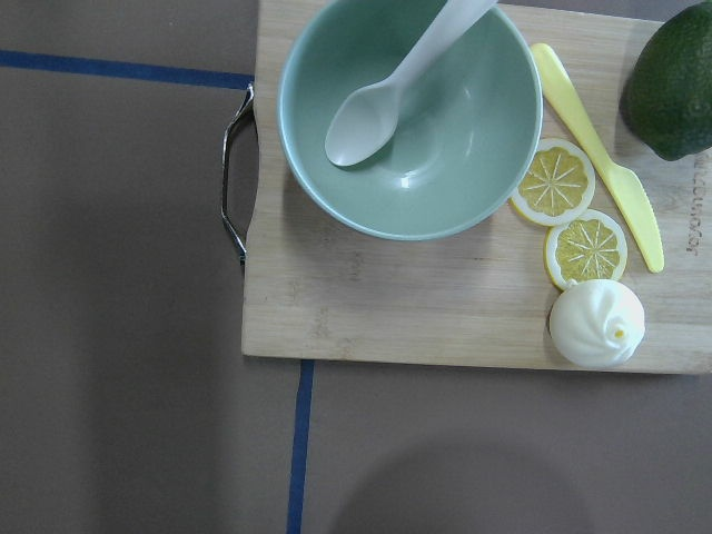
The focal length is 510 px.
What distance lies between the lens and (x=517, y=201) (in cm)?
34.6

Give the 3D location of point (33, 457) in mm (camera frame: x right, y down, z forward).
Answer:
(-213, 127, 337)

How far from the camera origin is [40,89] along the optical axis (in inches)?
12.85

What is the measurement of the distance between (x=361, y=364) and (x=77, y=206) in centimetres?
21.2

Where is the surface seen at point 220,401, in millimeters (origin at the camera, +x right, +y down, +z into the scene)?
(-91, 91, 344)

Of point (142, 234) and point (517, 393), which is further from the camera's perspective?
point (517, 393)

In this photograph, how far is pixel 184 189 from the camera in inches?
13.22

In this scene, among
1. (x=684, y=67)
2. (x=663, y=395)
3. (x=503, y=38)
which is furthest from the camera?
(x=663, y=395)

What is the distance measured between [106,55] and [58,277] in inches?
5.76

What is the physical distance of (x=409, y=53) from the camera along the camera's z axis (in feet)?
0.909

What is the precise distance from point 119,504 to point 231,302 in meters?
0.155

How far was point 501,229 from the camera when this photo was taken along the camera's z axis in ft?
1.141

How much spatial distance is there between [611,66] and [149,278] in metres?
0.341

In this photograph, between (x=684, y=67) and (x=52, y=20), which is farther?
(x=52, y=20)

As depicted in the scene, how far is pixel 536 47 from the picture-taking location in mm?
340

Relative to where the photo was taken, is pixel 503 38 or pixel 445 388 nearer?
pixel 503 38

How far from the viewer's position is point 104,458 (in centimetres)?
34.0

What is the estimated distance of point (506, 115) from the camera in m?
0.290

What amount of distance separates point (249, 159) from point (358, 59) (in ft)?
0.312

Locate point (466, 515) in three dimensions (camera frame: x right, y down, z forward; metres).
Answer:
(0.077, 0.176, 0.361)

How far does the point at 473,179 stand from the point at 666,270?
0.561 ft

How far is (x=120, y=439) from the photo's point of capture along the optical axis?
13.41 inches

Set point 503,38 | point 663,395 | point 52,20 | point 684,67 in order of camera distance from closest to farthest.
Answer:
point 503,38, point 684,67, point 52,20, point 663,395
